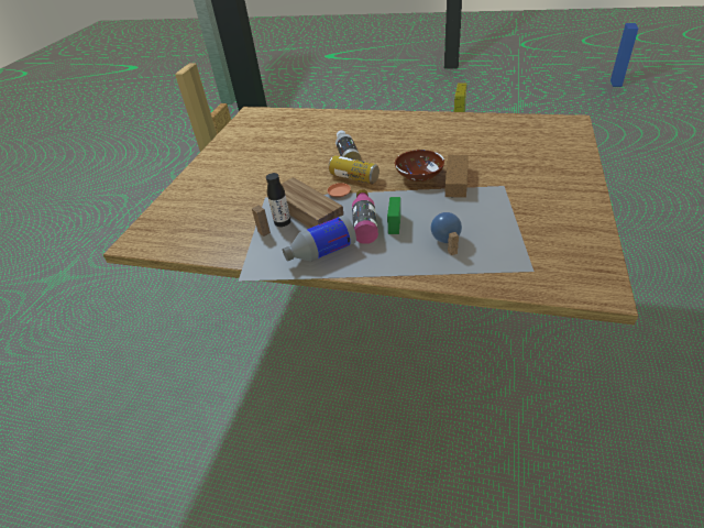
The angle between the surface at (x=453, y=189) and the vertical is 2°.
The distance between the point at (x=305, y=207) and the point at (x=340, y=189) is 15.8 cm.
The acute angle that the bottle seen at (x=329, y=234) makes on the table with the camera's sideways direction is 29°.
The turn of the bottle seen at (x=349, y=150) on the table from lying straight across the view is 78°.
